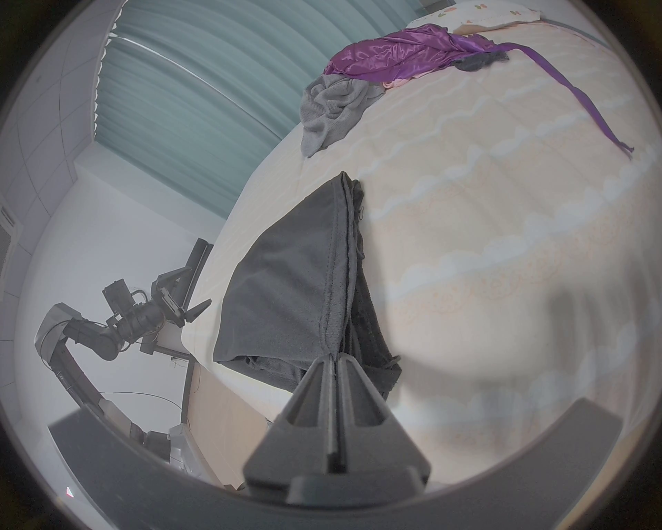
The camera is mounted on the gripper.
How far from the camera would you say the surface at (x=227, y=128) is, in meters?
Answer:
Roughly 1.280 m
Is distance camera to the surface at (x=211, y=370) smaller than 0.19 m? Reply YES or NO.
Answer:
NO
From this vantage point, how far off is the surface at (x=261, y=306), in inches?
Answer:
Roughly 7.6 in
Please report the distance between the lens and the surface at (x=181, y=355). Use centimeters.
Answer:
Roughly 172.4 cm
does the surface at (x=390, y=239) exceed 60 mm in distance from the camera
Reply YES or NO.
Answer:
YES
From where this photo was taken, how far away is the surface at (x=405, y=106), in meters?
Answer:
Roughly 0.204 m
